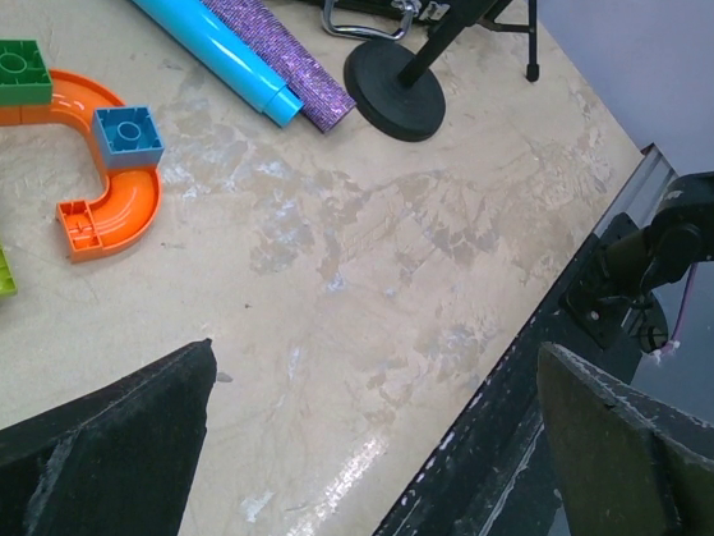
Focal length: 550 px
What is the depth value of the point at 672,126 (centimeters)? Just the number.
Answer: 74.2
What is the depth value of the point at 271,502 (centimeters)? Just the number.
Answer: 33.7
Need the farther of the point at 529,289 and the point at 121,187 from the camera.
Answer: point at 529,289
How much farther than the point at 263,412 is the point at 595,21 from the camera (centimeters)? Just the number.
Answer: 38.2
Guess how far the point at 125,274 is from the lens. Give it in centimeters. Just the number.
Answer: 34.8
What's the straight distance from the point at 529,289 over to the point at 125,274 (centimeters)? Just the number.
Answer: 35.6
